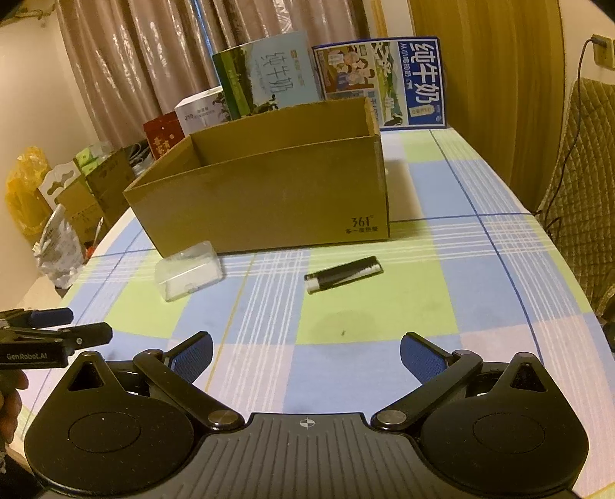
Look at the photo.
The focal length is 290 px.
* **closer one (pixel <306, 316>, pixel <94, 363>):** pixel <94, 363>
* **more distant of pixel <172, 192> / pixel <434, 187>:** pixel <434, 187>
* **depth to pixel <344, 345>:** 9.6 inches
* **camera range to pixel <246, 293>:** 12.7 inches
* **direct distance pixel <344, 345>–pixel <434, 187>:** 11.5 inches
